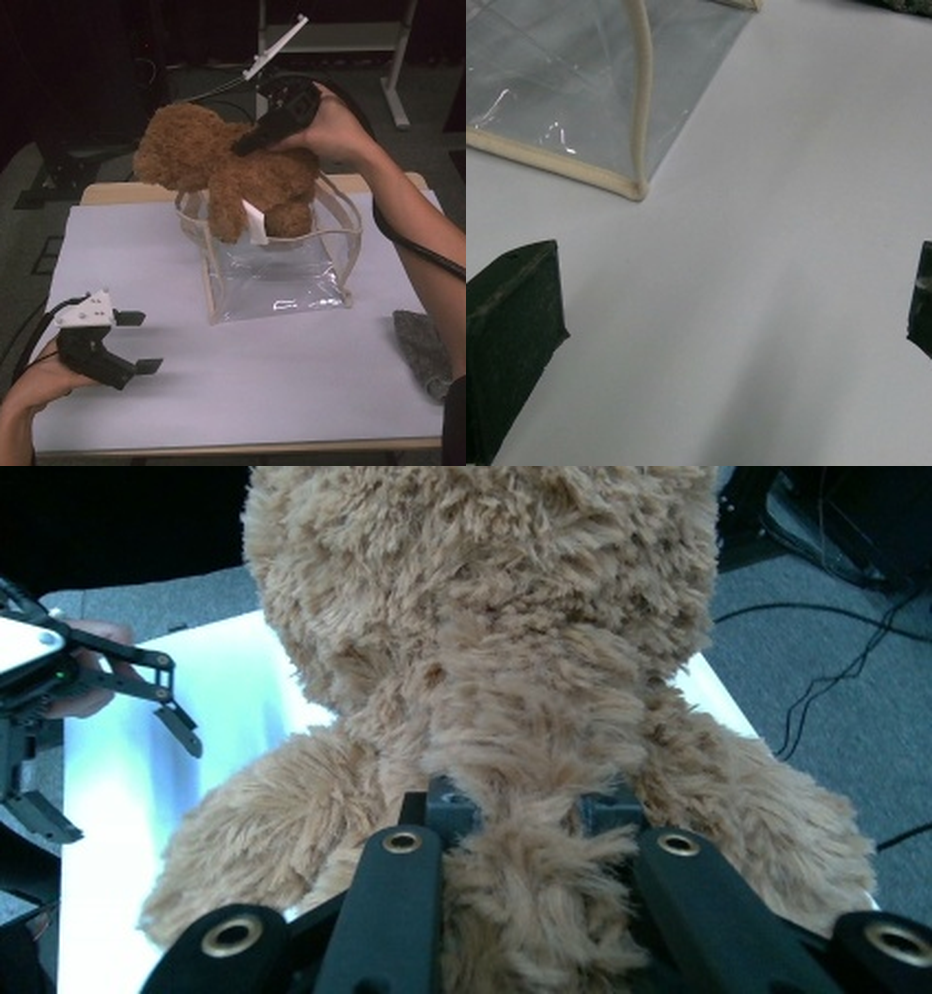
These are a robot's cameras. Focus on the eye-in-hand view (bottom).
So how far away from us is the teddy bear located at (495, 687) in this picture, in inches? 3.5 inches
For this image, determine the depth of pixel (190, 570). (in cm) 115.1 centimetres
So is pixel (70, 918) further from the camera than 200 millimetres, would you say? yes
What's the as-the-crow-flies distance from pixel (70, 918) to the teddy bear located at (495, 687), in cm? 44.4 centimetres
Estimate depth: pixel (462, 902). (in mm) 76 millimetres
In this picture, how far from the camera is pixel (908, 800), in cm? 107.4 centimetres
